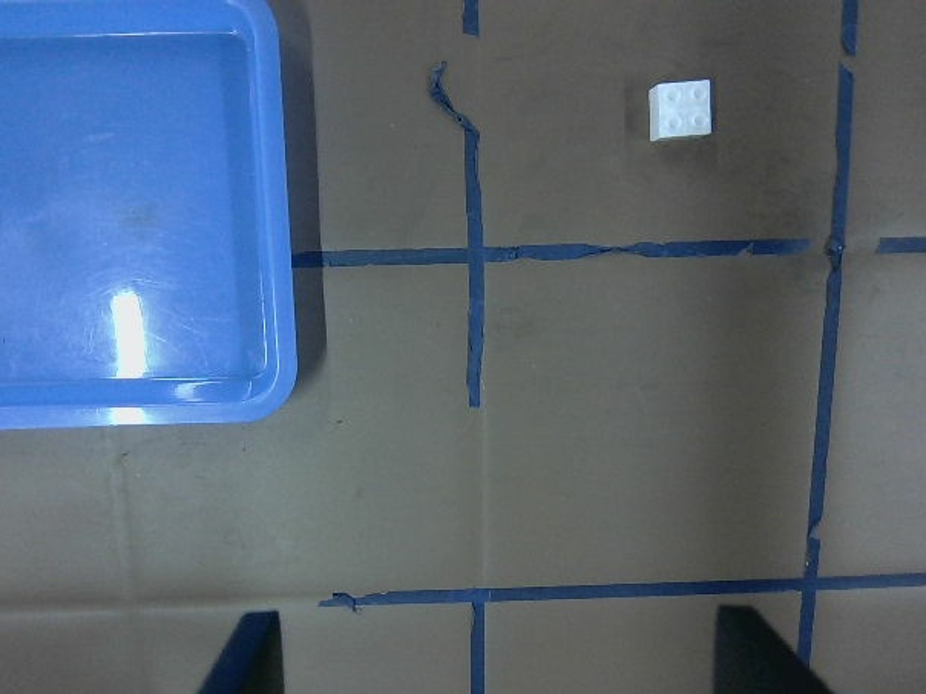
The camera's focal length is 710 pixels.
1. Given the gripper's current pointing direction, how far ahead of the fingertips is the blue tray seen at (120, 261), in millimeters?
about 312 mm
2. How far must the arm move sideways so the gripper is aligned with the blue tray seen at (120, 261), in millimeters?
left: 222 mm
3. Identify whether the end effector should move up or down in the wrist image to point at the blue tray seen at (120, 261).
up
